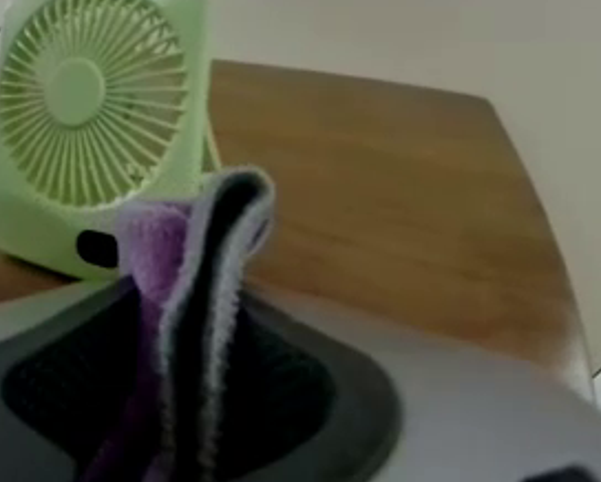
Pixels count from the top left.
### Could you figure out which of the spot at pixel (x=151, y=140) and the spot at pixel (x=458, y=144) is farther away? Answer in a sentence.
The spot at pixel (x=458, y=144) is the more distant one.

### Could you figure out which of the spot at pixel (x=420, y=259) and the spot at pixel (x=107, y=89) is farther away? Answer in a sentence.
The spot at pixel (x=420, y=259) is the more distant one.

### Could you figure out which of the spot at pixel (x=146, y=122) and the spot at pixel (x=25, y=332) is farther away? Answer in a sentence.
The spot at pixel (x=146, y=122) is the more distant one.

